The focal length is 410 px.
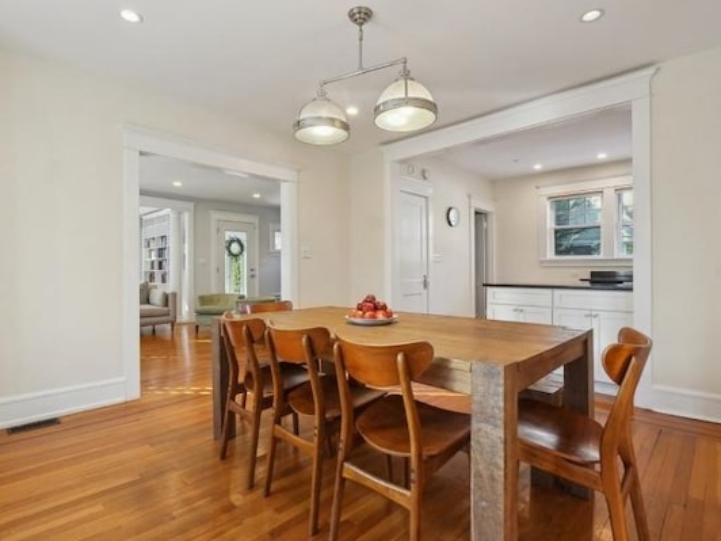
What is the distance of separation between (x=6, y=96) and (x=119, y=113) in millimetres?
690

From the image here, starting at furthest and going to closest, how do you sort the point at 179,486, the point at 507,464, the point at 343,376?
the point at 179,486 → the point at 343,376 → the point at 507,464

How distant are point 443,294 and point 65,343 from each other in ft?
14.3

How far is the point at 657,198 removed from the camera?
2971mm

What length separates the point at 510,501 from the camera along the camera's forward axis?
1242 mm

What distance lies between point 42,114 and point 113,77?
1.89 ft

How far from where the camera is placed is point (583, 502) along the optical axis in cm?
184

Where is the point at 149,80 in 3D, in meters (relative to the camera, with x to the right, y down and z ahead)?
(-1.66, -1.50, 3.17)

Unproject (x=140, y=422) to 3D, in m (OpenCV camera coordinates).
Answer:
(-1.52, 1.05, 2.78)

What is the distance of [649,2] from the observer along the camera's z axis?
2.27 metres

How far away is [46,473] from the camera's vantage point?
207 cm

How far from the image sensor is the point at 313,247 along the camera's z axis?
4.72 meters

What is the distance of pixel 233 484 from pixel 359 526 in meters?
0.69

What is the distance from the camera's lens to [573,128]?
437cm

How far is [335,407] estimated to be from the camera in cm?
185

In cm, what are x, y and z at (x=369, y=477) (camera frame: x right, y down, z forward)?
(3, 75, 147)

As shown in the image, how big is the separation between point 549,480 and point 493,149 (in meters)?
4.14

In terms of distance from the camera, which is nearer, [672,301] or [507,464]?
[507,464]

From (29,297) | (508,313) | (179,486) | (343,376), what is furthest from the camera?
(508,313)

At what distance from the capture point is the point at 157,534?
5.24ft

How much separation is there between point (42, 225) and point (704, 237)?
4.60 metres

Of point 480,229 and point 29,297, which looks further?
point 480,229

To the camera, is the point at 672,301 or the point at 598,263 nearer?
the point at 672,301
